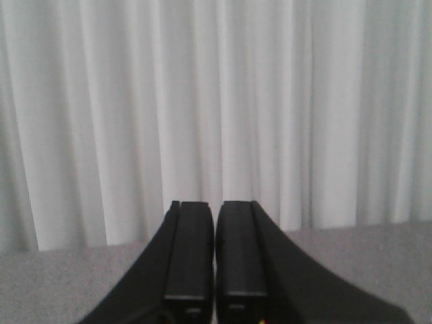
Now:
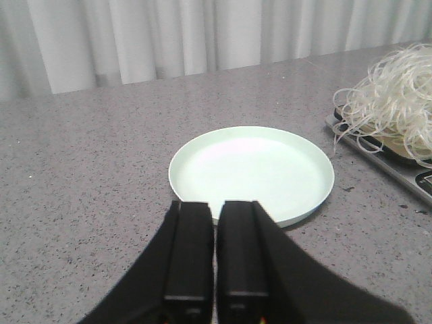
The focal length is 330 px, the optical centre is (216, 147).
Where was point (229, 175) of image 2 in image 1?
out of view
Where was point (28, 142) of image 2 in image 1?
hidden
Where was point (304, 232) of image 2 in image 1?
out of view
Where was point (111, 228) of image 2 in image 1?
out of view
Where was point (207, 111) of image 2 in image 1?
hidden
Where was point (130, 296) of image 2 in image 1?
on the gripper
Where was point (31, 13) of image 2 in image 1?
[163, 183]
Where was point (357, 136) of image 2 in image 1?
out of view
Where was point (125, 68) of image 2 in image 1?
hidden
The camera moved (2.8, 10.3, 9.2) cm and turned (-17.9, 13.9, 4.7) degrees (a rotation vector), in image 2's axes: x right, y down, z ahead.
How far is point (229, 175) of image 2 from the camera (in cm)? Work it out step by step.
Match in image 1: out of view, so can't triangulate
Estimated depth ≈ 38.9 cm
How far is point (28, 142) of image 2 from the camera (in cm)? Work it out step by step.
Match in image 1: hidden, so can't triangulate
Estimated depth ≈ 48.6 cm
